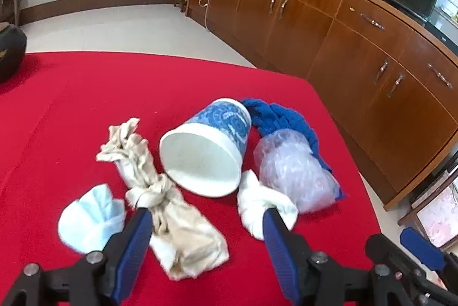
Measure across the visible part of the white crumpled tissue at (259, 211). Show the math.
True span ≈ 4.3 cm
Edge pixels: (246, 230), (275, 190)
Span in the image = √((275 − 246)² + (230 − 190)²) = 49 px
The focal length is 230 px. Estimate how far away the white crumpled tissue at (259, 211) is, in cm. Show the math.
Distance from the camera = focal length × true span ÷ span in the image = 230 × 4.3 ÷ 49 = 20.2 cm
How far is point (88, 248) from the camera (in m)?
0.14
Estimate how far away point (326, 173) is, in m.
0.20
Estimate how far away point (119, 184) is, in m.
0.20
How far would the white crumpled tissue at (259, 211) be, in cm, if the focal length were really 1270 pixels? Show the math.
Distance from the camera = focal length × true span ÷ span in the image = 1270 × 4.3 ÷ 49 = 111.4 cm
